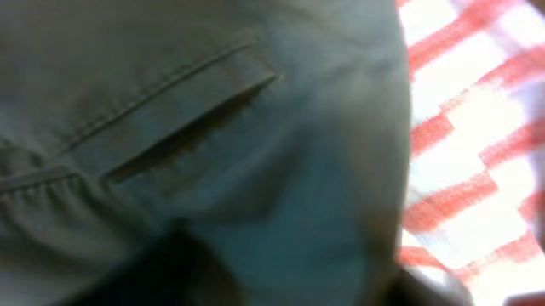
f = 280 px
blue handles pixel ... not found
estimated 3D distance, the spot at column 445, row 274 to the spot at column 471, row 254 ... 0.5 in
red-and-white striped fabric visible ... YES
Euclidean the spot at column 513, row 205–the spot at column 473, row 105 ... 1.8 in
